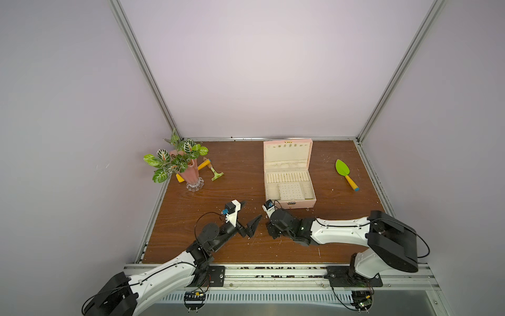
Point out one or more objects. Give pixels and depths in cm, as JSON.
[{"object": "potted plant pink vase", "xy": [182, 160], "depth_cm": 87.4}, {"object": "yellow green toy rake", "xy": [216, 175], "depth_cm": 105.6}, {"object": "green toy trowel yellow handle", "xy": [342, 168], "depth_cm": 109.1}]
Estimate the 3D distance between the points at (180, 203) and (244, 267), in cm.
43.7
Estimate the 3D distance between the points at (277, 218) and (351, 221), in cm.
23.3
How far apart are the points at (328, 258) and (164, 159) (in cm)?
80.3
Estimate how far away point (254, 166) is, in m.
1.104
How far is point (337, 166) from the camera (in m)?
1.090
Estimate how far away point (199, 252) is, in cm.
63.4
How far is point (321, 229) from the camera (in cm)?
57.1
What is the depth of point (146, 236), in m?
0.911
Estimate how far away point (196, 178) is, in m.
0.951
